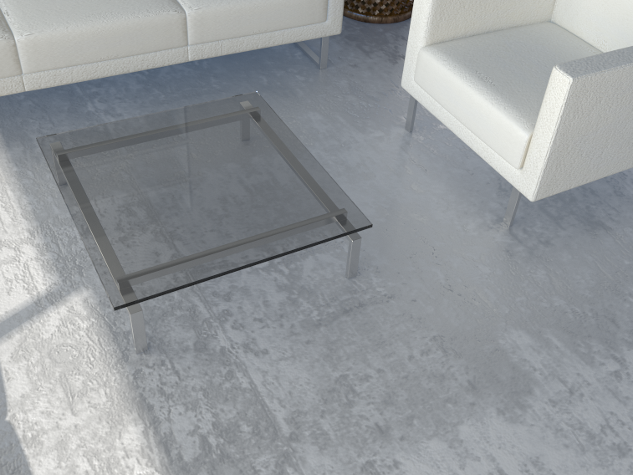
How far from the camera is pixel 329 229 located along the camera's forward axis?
206cm

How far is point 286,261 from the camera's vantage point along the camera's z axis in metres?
2.23

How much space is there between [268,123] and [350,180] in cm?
34

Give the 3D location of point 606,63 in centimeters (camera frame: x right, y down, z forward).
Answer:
(82, -49, 204)

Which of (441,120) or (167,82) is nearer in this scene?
(441,120)

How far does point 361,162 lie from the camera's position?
262 centimetres

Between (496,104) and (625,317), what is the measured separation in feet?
2.46

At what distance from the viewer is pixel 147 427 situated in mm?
1783

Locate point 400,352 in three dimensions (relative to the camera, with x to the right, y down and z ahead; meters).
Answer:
(0.23, 0.31, 1.99)

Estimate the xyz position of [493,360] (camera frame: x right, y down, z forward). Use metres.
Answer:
(0.48, 0.33, 1.99)

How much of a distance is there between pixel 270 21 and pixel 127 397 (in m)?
1.56

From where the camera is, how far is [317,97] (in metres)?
2.93

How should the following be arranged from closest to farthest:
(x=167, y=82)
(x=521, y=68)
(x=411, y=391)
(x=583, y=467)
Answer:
(x=583, y=467)
(x=411, y=391)
(x=521, y=68)
(x=167, y=82)

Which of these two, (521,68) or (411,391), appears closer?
(411,391)

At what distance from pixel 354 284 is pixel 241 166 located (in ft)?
1.61

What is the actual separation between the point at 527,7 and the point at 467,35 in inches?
10.6

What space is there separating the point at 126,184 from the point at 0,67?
0.67 metres

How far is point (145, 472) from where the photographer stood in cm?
170

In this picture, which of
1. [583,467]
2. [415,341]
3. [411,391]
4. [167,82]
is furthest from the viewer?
[167,82]

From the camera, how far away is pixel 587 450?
5.88ft

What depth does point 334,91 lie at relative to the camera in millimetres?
2967

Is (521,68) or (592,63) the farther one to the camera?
(521,68)

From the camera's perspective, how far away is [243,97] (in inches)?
99.8
